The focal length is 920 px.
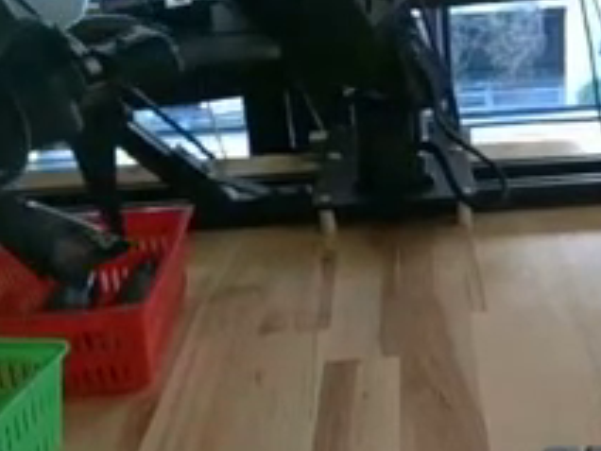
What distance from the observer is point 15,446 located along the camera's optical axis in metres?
0.445

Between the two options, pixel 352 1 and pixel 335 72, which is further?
pixel 335 72

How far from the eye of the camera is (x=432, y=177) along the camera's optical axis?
740mm

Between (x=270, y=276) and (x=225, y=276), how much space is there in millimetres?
33

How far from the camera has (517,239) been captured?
675 millimetres

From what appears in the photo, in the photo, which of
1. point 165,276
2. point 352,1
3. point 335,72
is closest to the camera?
point 165,276

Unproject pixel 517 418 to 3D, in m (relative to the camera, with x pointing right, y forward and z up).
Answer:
(0.111, 0.458, -0.099)

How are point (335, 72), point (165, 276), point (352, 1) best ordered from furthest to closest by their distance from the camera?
point (335, 72) → point (352, 1) → point (165, 276)

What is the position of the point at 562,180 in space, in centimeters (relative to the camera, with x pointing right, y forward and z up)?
(21.5, 73.8, 3.9)

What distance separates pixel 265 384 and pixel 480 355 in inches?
4.86

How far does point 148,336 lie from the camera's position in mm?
518

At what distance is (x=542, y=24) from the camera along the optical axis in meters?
3.573

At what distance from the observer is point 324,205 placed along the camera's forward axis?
0.722m

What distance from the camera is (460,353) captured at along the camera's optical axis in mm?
529

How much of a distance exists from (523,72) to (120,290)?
10.734 feet

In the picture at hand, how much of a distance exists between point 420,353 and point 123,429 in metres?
0.168

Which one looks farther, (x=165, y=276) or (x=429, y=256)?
(x=429, y=256)

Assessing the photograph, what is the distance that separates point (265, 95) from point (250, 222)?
391mm

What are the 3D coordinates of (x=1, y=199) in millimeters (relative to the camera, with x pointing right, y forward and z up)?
(-146, 509, 11)

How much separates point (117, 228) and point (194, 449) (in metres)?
0.143

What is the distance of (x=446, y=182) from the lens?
735 millimetres

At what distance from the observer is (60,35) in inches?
17.98
